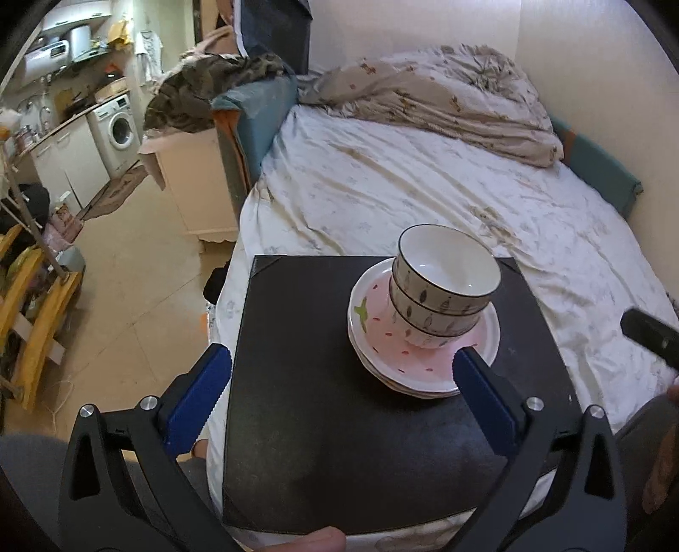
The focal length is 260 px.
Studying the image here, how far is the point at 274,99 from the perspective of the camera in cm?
60.6

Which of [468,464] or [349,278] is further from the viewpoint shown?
[349,278]

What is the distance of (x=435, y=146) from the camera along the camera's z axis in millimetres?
766

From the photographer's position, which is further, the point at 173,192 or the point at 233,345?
the point at 173,192

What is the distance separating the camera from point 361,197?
528mm

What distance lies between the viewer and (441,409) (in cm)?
25.3

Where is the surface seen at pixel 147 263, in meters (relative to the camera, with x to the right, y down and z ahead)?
(-0.915, -0.043, 0.987)

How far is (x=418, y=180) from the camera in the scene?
579 mm

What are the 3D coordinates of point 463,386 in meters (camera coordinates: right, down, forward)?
(0.049, 0.046, 0.090)

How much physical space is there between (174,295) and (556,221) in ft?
4.256

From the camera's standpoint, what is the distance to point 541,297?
35.9cm

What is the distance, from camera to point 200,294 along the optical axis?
0.881 meters

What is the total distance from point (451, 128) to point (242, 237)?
2.957ft

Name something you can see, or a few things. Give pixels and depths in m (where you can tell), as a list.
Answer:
- crumpled duvet (446, 94): 0.824 m
- white sheet (425, 191): 0.551 m
- black board (306, 382): 0.273 m
- washing machine (119, 128)
- yellow wooden rack (38, 314)

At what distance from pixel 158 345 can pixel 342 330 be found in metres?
0.793

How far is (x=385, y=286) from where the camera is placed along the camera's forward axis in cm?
33.7

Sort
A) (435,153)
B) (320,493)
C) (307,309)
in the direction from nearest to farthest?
(320,493)
(307,309)
(435,153)

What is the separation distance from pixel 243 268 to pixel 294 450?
271mm
